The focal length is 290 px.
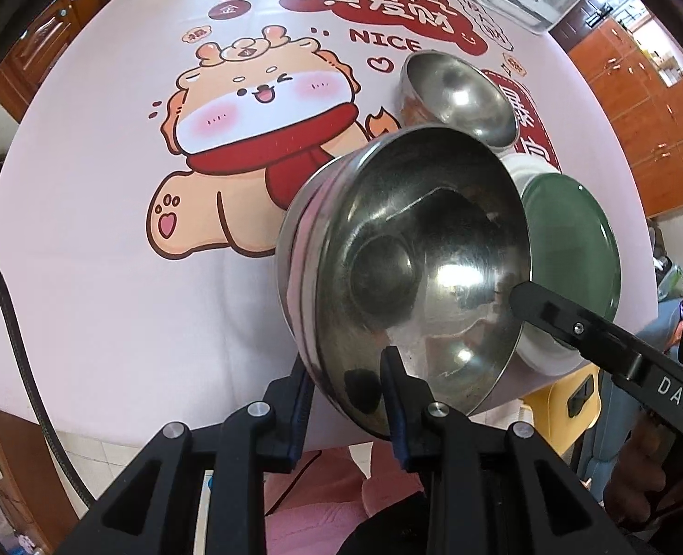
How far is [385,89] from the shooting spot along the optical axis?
9.12 inches

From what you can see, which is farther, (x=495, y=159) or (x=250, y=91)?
(x=250, y=91)

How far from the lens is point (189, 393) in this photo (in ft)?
0.530

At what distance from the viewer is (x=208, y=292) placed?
0.175 meters

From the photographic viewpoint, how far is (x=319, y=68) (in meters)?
0.222

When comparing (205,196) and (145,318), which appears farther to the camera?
(205,196)

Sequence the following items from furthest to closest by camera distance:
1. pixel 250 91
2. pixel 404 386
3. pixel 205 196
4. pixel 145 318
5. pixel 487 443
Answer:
pixel 250 91 → pixel 205 196 → pixel 145 318 → pixel 404 386 → pixel 487 443

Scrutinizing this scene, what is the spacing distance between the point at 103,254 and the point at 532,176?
0.377m

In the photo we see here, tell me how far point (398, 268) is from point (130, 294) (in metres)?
0.180

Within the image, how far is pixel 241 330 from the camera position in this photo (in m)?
0.176

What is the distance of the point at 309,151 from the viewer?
0.204 metres

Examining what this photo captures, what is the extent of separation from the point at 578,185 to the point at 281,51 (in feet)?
1.117

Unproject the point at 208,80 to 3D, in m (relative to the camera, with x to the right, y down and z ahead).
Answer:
(-0.124, -0.184, 0.197)

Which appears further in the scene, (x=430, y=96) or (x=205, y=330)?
(x=430, y=96)

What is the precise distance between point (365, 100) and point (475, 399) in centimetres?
24.9

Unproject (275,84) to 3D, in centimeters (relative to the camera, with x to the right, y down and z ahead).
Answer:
(-5.9, -17.4, 20.9)

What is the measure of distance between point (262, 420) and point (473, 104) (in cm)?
28.1

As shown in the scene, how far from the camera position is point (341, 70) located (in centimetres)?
22.6

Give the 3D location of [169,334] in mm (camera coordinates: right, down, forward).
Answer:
(-116, 38, 165)

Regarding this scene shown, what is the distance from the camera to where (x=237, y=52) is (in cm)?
20.8

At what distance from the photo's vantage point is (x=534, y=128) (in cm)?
27.8

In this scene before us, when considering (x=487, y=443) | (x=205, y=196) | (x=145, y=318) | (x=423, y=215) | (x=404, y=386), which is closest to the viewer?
(x=487, y=443)

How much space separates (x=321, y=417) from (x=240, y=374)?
0.062 meters
